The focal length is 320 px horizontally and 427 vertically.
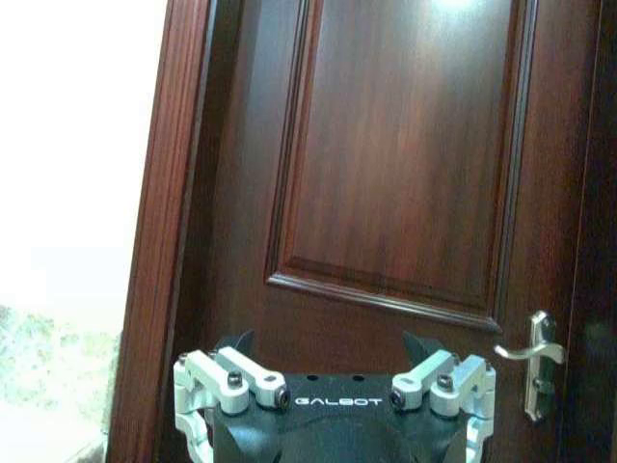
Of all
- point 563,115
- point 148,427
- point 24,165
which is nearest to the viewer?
point 148,427

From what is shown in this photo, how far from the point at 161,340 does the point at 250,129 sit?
31.5 centimetres

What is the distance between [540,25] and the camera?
0.584 meters

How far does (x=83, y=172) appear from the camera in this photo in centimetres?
51.6

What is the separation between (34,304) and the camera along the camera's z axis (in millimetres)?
499

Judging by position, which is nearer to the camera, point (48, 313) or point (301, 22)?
point (48, 313)

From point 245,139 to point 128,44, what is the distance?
220 millimetres

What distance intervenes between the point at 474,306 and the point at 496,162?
20.3 centimetres

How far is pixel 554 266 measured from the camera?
22.15 inches

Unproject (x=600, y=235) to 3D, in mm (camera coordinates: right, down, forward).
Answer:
(478, 0, 515)

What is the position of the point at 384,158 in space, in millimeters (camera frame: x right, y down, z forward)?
(136, -108, 588)

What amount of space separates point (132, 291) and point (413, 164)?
0.503 meters

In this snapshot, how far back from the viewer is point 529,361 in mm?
545

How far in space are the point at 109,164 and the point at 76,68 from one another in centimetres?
13.9

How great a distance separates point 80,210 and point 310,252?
387 millimetres

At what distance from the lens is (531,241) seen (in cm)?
56.7

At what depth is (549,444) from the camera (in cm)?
54.5

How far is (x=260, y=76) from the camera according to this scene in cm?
60.1

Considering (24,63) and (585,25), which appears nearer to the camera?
(24,63)

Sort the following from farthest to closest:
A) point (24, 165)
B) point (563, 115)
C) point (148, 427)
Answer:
1. point (563, 115)
2. point (24, 165)
3. point (148, 427)

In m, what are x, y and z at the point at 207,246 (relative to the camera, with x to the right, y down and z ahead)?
(-0.188, 0.014, 0.574)

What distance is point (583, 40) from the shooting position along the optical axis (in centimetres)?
57.8

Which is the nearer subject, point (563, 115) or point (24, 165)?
point (24, 165)
